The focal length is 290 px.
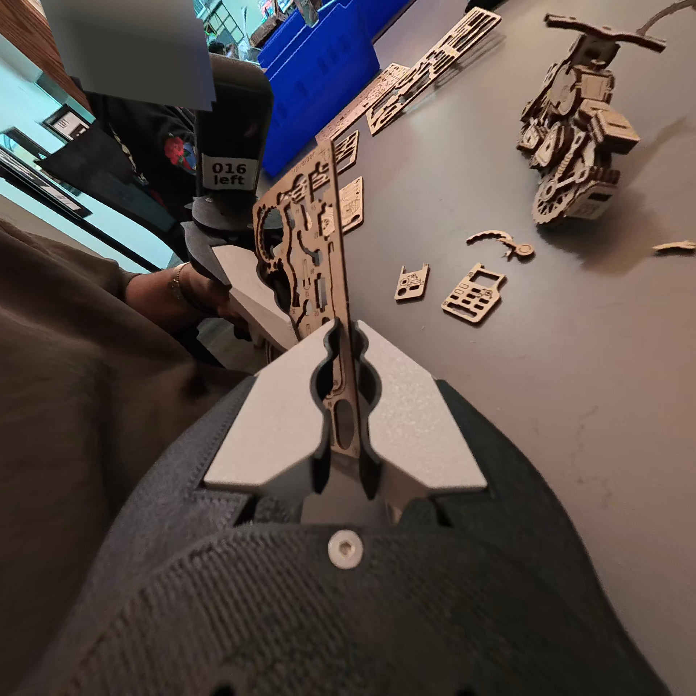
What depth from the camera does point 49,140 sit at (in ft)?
11.872

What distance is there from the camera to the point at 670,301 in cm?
12.2

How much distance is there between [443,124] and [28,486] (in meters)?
0.430

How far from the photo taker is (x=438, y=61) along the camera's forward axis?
0.352m

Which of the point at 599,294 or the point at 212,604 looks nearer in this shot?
the point at 212,604

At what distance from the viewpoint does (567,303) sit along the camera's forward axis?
145 mm

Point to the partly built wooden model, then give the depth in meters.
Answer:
(568,143), 0.154 meters

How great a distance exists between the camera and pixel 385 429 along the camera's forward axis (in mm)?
77

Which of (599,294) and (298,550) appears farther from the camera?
(599,294)

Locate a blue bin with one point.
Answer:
(320, 83)

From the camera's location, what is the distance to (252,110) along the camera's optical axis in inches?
7.15

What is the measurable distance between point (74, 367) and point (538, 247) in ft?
1.081

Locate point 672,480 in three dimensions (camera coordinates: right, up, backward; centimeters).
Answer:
(10.9, -4.5, -9.8)

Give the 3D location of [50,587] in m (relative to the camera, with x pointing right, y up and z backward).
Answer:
(-0.145, -0.117, -0.142)

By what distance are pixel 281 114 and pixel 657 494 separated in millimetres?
639

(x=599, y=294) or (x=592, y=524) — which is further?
(x=599, y=294)

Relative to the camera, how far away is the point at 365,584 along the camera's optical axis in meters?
0.046

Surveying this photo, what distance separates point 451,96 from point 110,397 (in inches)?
17.51

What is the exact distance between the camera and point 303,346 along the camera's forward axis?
111 mm
